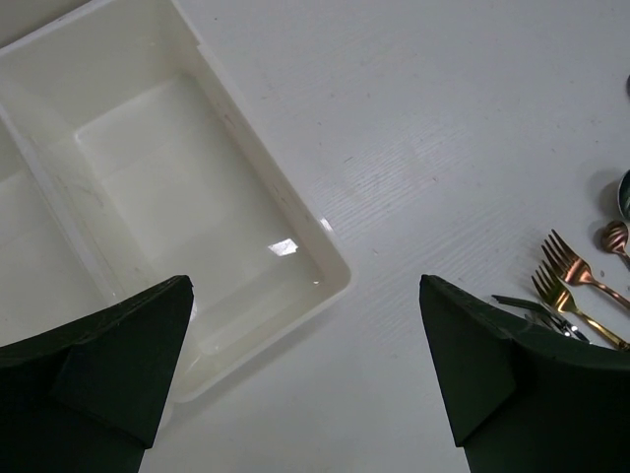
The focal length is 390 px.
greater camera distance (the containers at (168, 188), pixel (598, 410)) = containers at (168, 188)
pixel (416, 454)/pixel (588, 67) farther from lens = pixel (588, 67)
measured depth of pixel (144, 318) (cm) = 11.1
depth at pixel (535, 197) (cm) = 35.3
